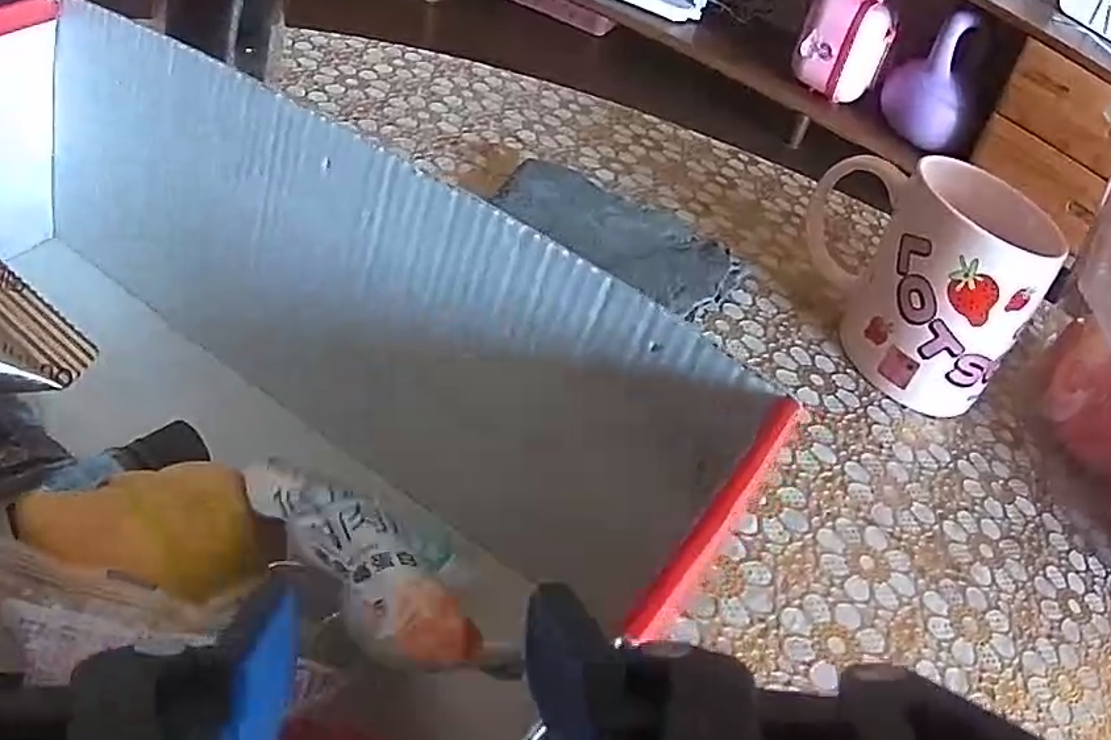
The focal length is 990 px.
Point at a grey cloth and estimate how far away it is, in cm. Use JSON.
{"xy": [637, 244], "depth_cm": 44.0}
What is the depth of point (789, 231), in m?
0.505
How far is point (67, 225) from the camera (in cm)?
36.5
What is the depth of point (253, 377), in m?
0.333
